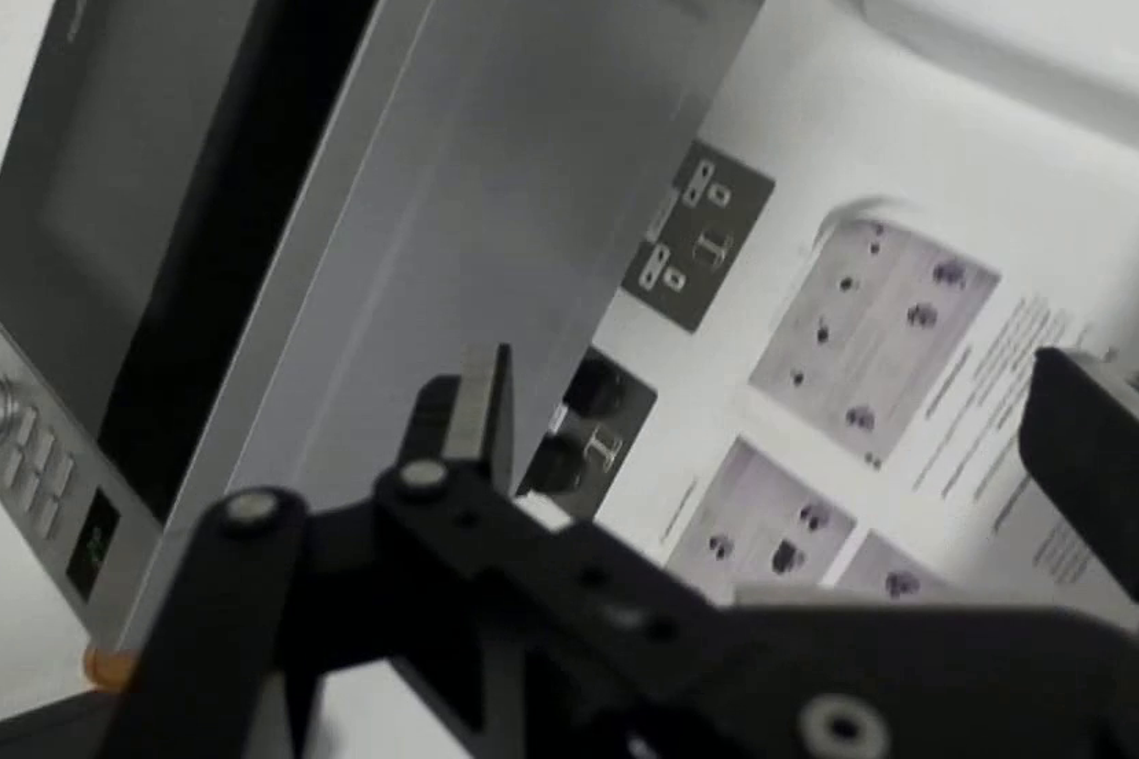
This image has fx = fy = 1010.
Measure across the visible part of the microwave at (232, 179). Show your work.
Real size ≈ 36.4 cm
Opposite edges: (29, 77), (582, 354)
Size in pixels = √((582 - 29)² + (354 - 77)²) = 618 px
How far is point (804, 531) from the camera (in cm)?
76.7
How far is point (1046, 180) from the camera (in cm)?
69.2
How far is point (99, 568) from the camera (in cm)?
46.6
